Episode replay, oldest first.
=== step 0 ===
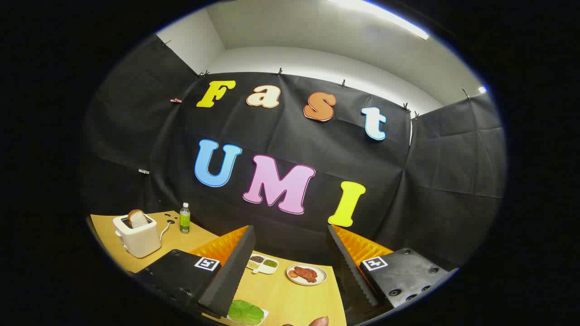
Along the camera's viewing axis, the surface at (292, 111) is 842 millimeters out.
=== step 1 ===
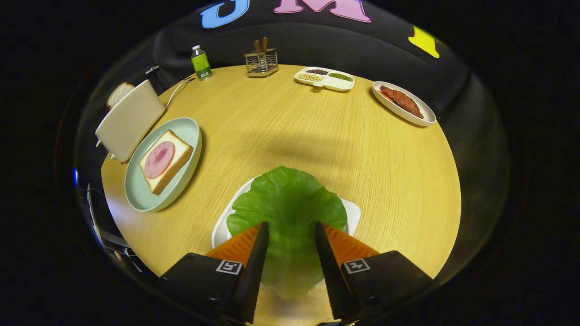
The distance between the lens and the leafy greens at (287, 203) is 155 millimeters.
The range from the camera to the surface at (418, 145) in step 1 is 227 millimeters.
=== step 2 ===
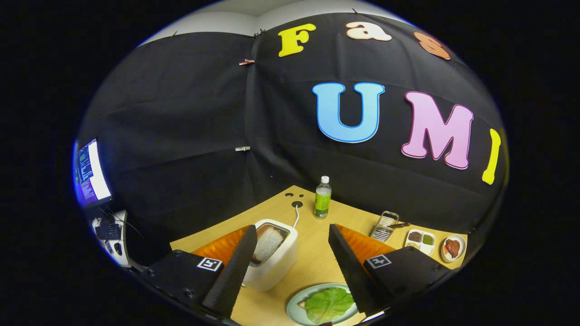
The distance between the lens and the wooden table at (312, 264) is 372 millimeters.
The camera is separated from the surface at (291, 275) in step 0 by 508 millimeters.
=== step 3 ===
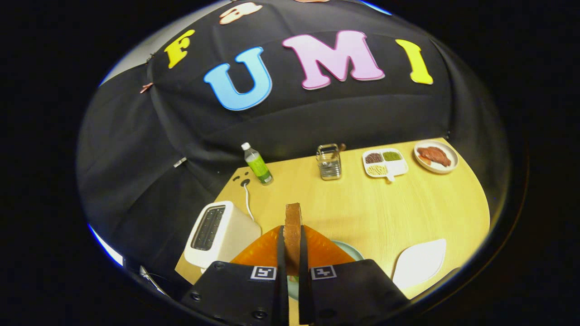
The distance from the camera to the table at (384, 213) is 334 millimeters.
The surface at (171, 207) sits 672 millimeters from the camera.
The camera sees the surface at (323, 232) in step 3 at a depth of 358 millimeters.
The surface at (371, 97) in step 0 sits 846 millimeters from the camera.
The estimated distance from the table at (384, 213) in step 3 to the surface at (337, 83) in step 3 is 543 millimeters.
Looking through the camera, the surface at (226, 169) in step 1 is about 203 millimeters away.
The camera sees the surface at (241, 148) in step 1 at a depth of 222 millimeters.
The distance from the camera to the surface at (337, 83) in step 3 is 469 millimeters.
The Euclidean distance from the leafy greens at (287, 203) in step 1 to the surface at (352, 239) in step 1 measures 79 millimeters.
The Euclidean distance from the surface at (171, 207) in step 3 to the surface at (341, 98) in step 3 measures 1151 millimeters.
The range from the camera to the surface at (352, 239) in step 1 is 106 millimeters.
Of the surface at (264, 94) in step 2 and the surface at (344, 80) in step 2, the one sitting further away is the surface at (264, 94) in step 2.
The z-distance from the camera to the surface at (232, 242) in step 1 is 101 millimeters.
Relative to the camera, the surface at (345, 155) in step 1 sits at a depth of 212 millimeters.
